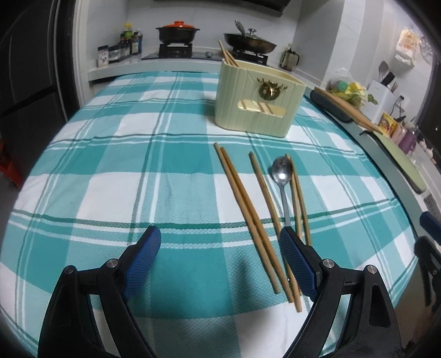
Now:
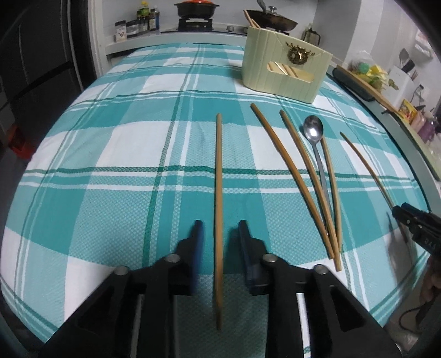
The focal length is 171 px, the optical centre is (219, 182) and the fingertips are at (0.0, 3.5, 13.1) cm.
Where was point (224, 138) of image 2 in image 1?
[191, 191]
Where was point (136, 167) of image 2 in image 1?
[112, 222]
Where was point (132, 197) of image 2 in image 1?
[110, 252]
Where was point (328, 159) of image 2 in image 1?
[296, 200]
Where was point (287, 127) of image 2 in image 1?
[255, 172]
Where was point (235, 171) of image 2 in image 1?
[199, 226]
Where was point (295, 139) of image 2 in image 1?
[261, 185]
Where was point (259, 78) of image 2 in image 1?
[230, 118]
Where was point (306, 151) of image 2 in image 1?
[271, 198]
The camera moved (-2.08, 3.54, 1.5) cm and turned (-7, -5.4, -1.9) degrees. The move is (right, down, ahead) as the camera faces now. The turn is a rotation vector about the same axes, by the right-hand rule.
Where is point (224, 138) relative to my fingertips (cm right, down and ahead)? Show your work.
Match in image 1: (191, 191)
Lens distortion: small
Corrected for the turn = (191, 191) rotated by (7, 5.4, 1.9) degrees = (207, 169)
Shift in y = 169 - 138 = 31 px
Pixels from centre = 169 - 182 = -13 px
Depth = (focal length * move down - pixels from centre * move ahead) / shift = (171 * 3.54 - (-13) * 1.5) / 31 = (605.34 - (-19.5)) / 31 = 624.84 / 31 = 20.2 cm
Right of the camera ≈ 0.7 cm
Down from the camera ≈ -5.3 cm
From the fingertips = (right, down, depth) - fingertips = (0.7, -5.3, 20.2) - (0.0, 3.5, 13.1) = (0.7, -8.8, 7.1) cm
Would closing now pinch that exact spot? no
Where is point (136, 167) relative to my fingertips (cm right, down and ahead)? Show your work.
Match in image 1: (112, 222)
Lens distortion: too large to triangulate
Depth by eye ≈ 15.6 cm
Right of the camera ≈ -8.2 cm
Down from the camera ≈ -1.5 cm
From the fingertips = (right, down, depth) - fingertips = (-8.2, -1.5, 15.6) - (0.0, 3.5, 13.1) = (-8.2, -5.0, 2.5) cm
Would closing now pinch that exact spot? no
